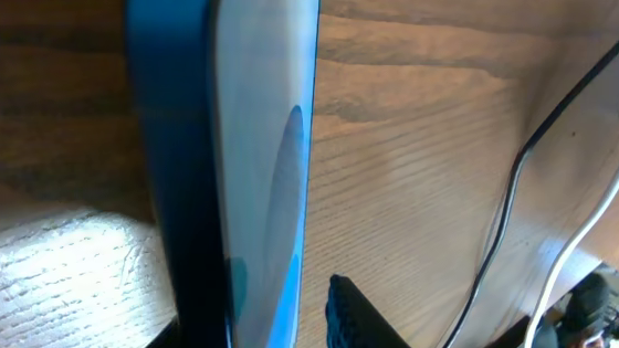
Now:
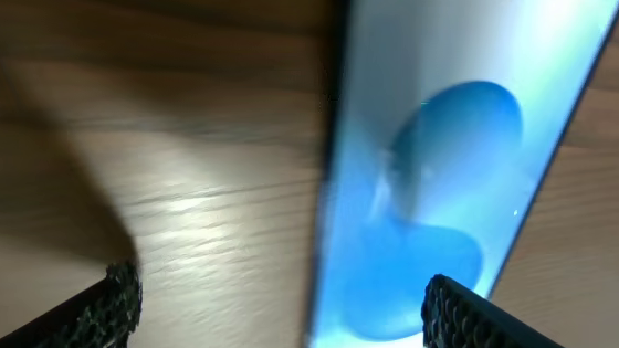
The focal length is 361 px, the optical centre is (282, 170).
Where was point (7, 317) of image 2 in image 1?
out of view
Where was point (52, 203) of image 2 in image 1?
out of view
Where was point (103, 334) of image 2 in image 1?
on the gripper
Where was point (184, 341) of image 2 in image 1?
out of view
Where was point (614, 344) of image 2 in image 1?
[456, 277]
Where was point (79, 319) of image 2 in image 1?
on the gripper
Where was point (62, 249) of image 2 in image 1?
out of view
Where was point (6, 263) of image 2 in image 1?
out of view
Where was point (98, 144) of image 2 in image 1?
out of view
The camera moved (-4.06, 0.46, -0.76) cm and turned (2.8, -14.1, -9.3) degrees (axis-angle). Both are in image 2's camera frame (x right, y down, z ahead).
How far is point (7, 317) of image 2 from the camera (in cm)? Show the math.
In image 1: out of view, so can't triangulate
Estimated depth ≈ 10.0 cm
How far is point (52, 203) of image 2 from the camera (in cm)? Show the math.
In image 1: out of view, so can't triangulate
Estimated depth ≈ 8.7 cm
